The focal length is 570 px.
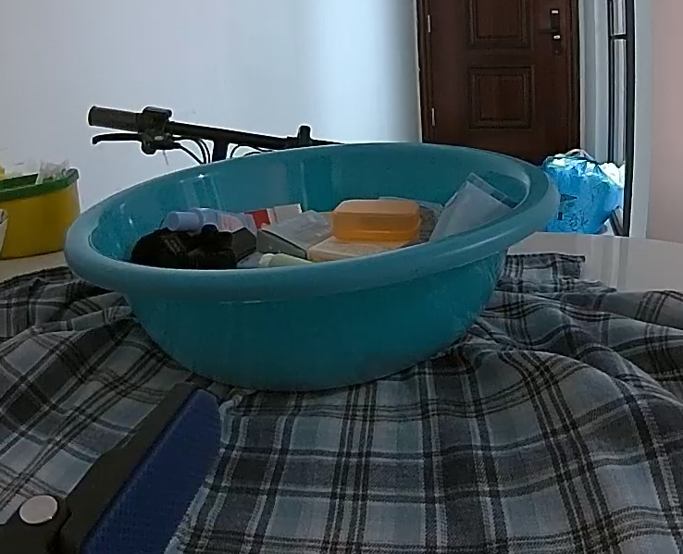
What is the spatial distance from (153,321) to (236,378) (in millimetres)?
59

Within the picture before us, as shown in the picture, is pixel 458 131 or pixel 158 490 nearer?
pixel 158 490

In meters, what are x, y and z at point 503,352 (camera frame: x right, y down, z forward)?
(0.086, 0.042, 0.297)

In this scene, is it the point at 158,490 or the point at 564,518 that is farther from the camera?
the point at 564,518

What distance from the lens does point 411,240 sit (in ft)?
1.257

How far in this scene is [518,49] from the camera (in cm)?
372.3

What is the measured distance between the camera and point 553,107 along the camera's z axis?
3.792 m

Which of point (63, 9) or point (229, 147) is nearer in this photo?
point (229, 147)

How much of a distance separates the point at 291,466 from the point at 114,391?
0.141m

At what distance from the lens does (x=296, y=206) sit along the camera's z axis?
0.514m

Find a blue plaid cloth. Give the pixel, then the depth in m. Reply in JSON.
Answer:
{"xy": [503, 532], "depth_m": 0.210}

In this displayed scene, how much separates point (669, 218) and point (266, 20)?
1490 millimetres

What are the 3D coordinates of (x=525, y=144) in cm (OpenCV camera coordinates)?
(134.6, -97.8, 397.2)

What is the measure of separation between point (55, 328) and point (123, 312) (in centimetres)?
5.8

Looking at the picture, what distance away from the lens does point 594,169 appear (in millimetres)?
2521

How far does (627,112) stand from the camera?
2233 millimetres

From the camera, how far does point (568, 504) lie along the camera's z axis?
0.695ft

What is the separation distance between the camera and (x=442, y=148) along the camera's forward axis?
49.3 centimetres

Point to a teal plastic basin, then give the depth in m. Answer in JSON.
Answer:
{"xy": [309, 310], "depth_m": 0.274}

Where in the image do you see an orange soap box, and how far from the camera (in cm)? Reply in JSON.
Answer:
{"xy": [376, 220], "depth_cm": 38.6}
